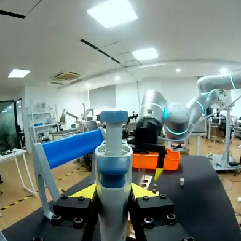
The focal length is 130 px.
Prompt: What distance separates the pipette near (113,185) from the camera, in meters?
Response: The camera is 0.078 meters from the pipette near (113,185).

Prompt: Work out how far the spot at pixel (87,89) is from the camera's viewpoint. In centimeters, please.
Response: 609.2 centimeters or so.

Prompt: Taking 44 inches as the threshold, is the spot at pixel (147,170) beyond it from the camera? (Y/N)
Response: N.

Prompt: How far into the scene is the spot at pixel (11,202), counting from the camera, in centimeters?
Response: It's roughly 112.7 centimeters from the lens.

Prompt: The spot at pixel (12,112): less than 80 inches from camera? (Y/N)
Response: N.

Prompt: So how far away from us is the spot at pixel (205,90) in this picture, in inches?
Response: It's roughly 25.4 inches from the lens.

